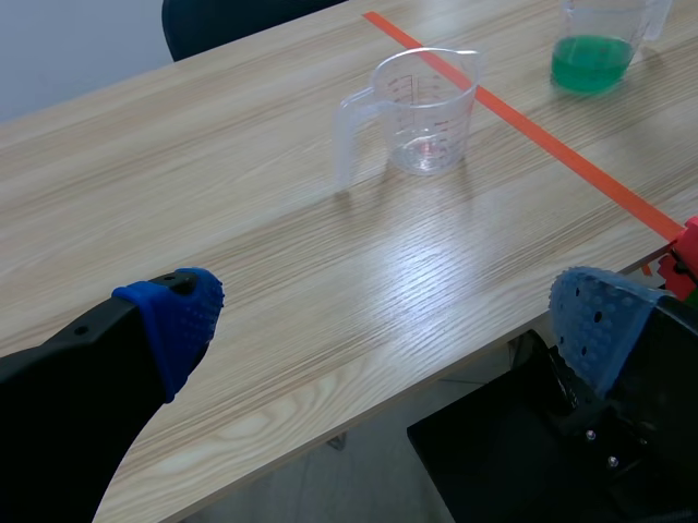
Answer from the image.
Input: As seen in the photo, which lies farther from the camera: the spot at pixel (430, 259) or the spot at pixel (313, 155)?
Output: spot at pixel (313, 155)
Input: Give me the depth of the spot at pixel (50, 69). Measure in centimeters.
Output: 73.1
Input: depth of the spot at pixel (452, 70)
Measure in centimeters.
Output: 38.2
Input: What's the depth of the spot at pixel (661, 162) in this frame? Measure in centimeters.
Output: 38.0
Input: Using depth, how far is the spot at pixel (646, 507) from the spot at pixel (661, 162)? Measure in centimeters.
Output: 34.3
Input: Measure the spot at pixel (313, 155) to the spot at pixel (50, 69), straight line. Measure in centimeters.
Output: 59.9
